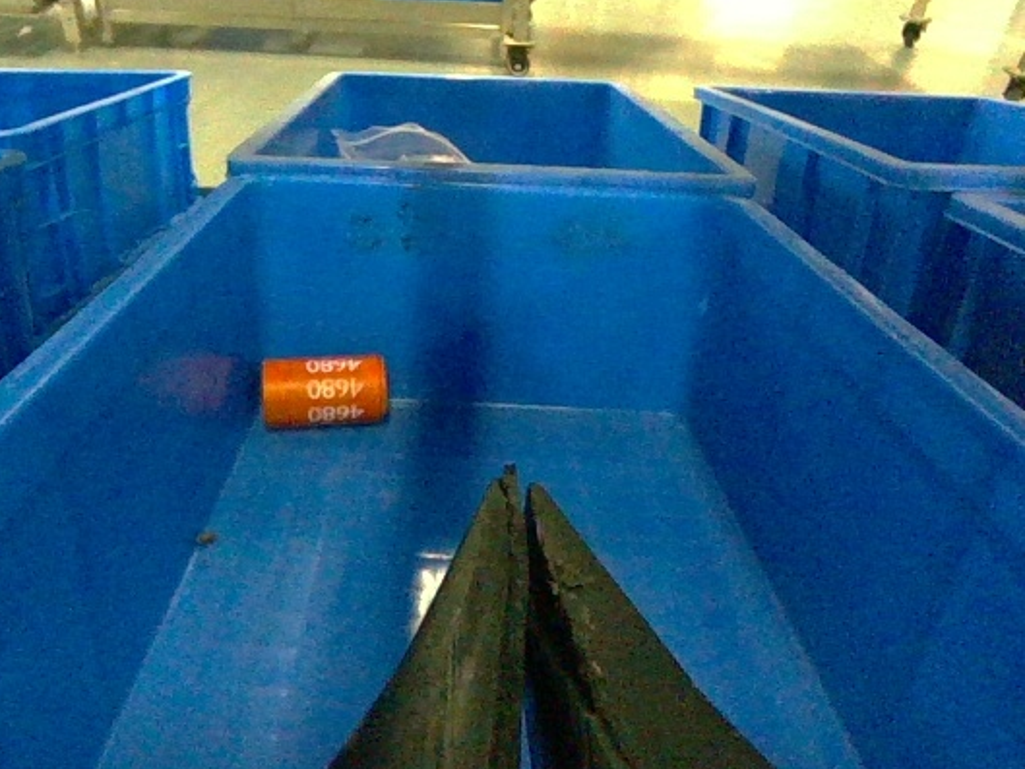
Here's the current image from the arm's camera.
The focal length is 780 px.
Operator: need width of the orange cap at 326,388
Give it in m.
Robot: 0.043
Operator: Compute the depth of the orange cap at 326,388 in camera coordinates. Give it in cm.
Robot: 49.6
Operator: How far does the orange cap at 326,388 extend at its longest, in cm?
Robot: 8.0
